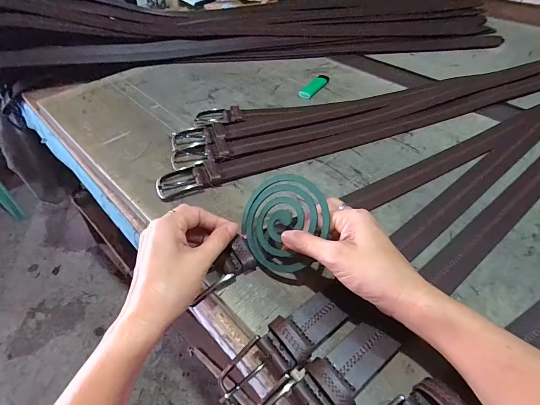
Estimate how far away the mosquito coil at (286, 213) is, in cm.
31.3
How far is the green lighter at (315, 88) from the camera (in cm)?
58.2
